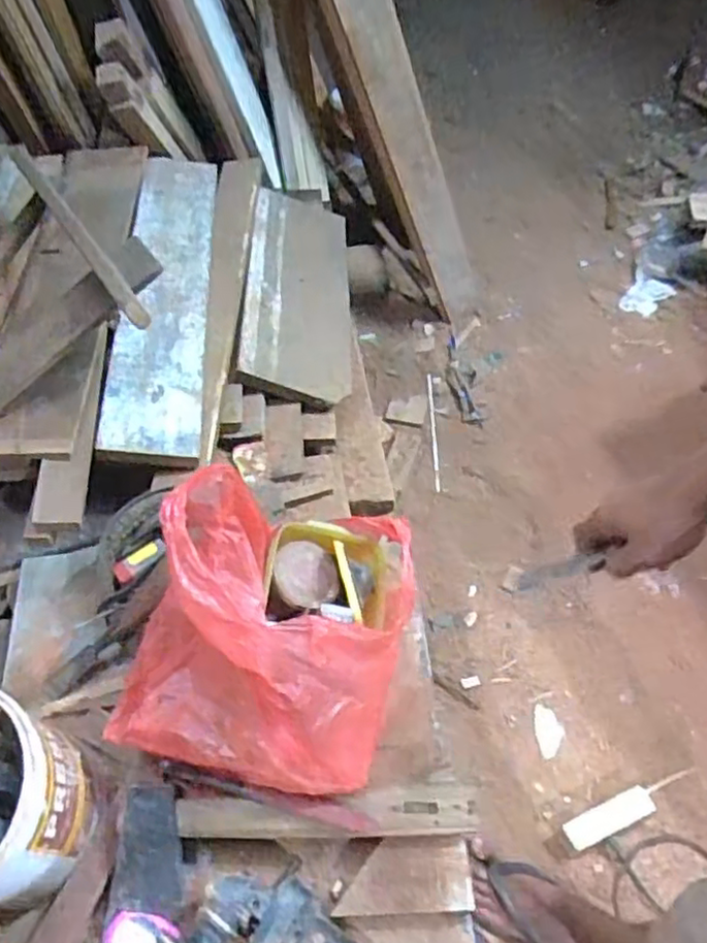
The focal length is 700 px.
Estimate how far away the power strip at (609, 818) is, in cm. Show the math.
Opposite edges: (568, 840), (651, 796)
Physical size ≈ 15.5 cm
Size in pixels = √((651 - 568)² + (840 - 796)²) = 94 px
Distance = focal length · physical size / size in pixels = 700 · 15.5 / 94 = 115.4 cm
